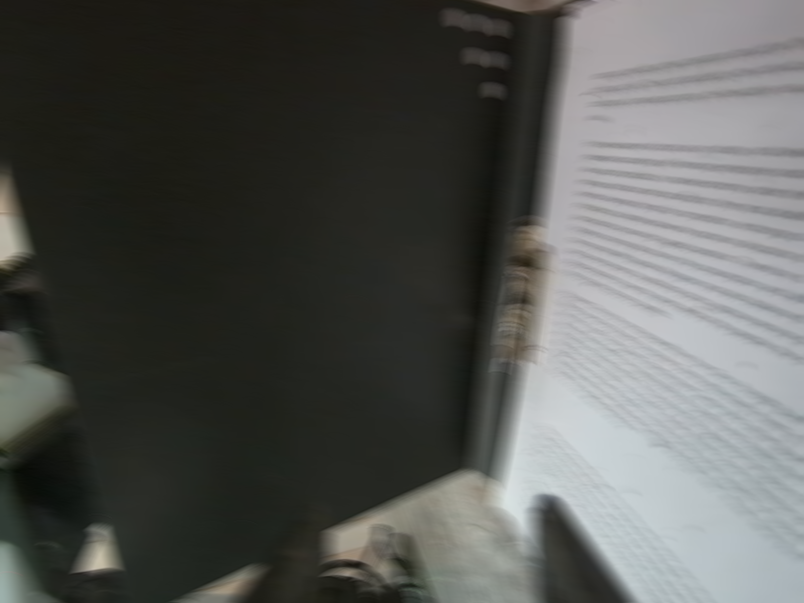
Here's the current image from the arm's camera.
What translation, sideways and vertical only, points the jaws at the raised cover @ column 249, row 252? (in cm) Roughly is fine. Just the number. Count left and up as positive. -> +8, +2
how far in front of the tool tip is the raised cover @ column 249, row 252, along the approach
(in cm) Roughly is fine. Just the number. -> 11
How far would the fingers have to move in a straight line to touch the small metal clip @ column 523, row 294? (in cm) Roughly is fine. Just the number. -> 18
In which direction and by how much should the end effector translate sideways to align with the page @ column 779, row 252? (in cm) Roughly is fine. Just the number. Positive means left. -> -11
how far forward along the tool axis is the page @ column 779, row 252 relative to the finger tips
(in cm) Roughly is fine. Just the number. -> 5
